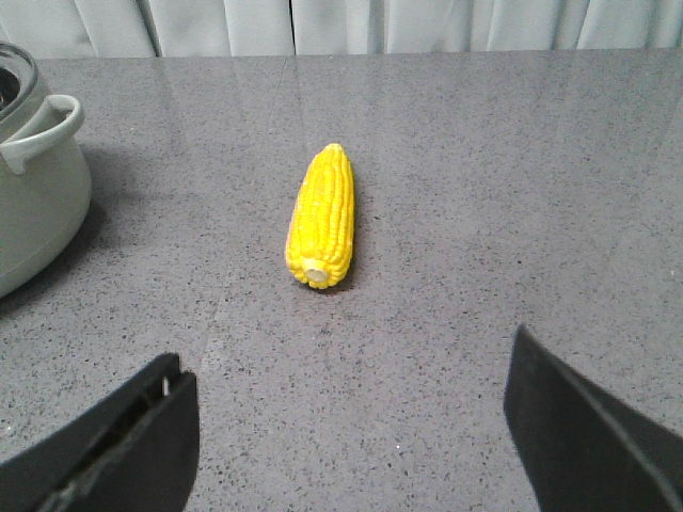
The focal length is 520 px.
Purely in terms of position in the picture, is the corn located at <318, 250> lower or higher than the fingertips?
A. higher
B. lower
A
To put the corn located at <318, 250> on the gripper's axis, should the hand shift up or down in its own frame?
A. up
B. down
B
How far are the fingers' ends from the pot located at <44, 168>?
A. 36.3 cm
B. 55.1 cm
A
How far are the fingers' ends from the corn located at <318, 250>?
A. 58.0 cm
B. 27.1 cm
B
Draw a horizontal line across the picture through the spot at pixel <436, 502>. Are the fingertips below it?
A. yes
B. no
B
